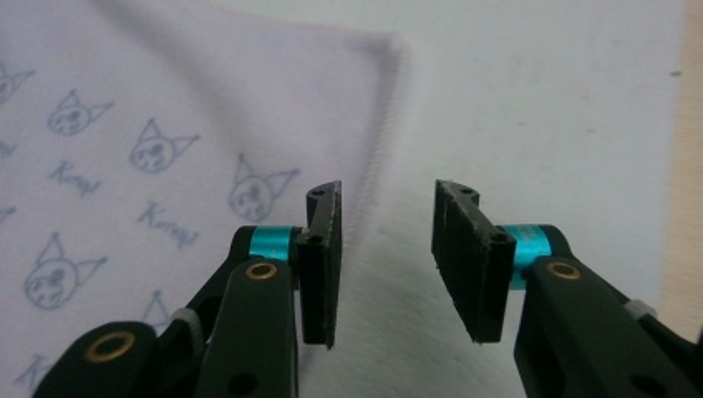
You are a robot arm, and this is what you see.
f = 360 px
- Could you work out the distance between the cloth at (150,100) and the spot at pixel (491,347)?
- about 18.1 cm
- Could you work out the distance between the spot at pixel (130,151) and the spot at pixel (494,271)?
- about 15.9 cm
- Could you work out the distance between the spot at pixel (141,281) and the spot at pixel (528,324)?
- about 12.7 cm
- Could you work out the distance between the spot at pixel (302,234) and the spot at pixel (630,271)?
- about 11.0 cm
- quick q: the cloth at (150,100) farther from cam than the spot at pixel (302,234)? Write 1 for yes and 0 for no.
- 1
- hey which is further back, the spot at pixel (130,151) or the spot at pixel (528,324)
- the spot at pixel (130,151)
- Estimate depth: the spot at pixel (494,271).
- about 7.0 cm
